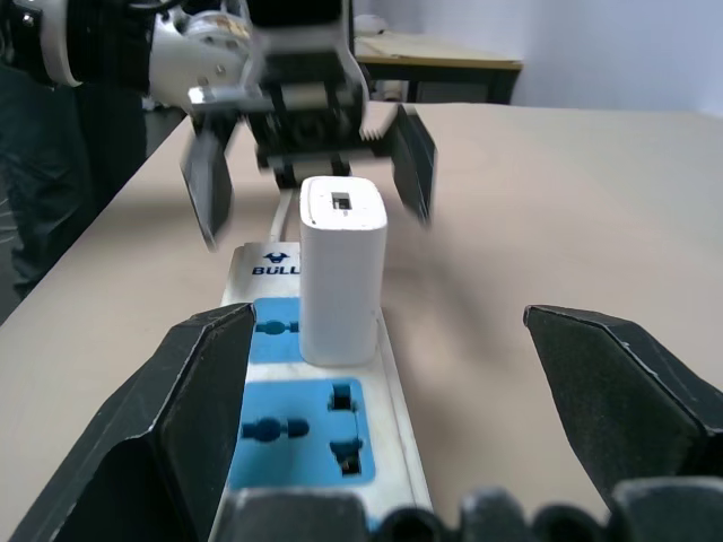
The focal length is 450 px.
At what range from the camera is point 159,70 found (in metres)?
0.264

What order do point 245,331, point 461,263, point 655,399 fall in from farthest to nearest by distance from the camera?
1. point 461,263
2. point 245,331
3. point 655,399

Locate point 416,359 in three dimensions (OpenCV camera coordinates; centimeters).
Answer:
(2.6, 3.8, 19.2)

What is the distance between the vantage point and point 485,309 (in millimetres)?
232

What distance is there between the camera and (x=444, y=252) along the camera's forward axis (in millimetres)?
283

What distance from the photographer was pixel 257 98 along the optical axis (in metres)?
0.191

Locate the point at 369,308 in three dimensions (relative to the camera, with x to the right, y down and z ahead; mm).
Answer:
(5, 12, 142)

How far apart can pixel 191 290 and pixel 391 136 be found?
0.128 m

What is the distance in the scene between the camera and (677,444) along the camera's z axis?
0.061 meters

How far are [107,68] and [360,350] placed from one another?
0.799 feet

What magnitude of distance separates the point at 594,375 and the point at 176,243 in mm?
255

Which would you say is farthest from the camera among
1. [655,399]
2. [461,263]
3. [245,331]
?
[461,263]

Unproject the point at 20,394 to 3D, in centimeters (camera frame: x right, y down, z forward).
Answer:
(-12.8, 4.8, 16.9)

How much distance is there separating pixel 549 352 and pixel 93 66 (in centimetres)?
29.9

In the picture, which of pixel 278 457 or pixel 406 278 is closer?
pixel 278 457

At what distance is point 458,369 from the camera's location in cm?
18.9

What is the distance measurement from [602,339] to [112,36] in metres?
0.298

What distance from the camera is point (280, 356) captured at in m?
0.156

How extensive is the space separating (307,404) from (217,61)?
21.2 centimetres

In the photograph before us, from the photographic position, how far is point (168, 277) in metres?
0.245

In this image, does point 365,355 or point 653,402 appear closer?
point 653,402

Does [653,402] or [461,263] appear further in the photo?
[461,263]

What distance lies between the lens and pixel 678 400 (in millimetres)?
61
